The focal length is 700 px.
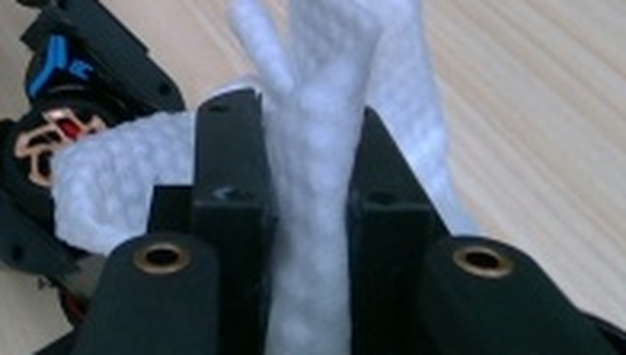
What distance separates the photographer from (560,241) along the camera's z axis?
0.200 m

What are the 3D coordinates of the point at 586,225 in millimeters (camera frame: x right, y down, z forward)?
(73, 12, 205)

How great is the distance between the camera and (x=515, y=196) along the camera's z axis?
20.7cm

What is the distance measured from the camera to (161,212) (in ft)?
0.283

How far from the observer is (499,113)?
223mm

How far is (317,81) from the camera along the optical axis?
0.284ft

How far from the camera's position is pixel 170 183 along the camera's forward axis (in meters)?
0.091

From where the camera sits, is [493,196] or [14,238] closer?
[14,238]

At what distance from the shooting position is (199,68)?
21.5cm

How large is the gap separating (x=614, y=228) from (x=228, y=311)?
15.7 centimetres

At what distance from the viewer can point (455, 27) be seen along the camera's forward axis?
0.799 ft

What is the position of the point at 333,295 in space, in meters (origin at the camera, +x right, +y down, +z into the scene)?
(0.002, 0.013, 0.081)

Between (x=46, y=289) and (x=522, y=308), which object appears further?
(x=46, y=289)

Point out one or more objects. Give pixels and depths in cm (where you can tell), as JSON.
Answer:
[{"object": "car", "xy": [49, 132]}, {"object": "white wet wipe", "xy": [330, 145], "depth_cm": 8.7}]

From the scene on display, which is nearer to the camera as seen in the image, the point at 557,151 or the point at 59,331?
the point at 59,331

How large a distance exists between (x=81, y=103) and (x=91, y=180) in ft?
0.118
